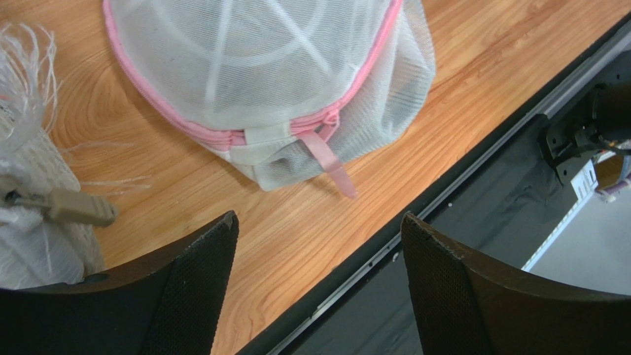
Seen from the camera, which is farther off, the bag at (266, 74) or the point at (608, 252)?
point at (608, 252)
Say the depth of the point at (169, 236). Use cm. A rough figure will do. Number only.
20
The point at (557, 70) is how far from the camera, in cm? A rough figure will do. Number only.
34
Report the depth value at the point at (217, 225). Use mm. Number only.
124
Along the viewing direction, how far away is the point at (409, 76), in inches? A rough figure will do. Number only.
7
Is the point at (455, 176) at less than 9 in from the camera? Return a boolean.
false
